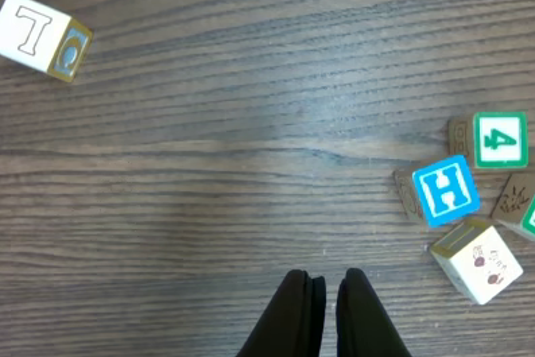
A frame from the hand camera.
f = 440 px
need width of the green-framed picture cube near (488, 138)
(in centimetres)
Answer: About 4.0 centimetres, judging by the image.
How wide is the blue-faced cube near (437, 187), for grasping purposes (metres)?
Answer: About 0.038 metres, judging by the image.
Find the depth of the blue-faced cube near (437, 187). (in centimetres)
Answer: 22.2 centimetres, roughly.
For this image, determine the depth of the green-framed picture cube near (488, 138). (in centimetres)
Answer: 22.8 centimetres.
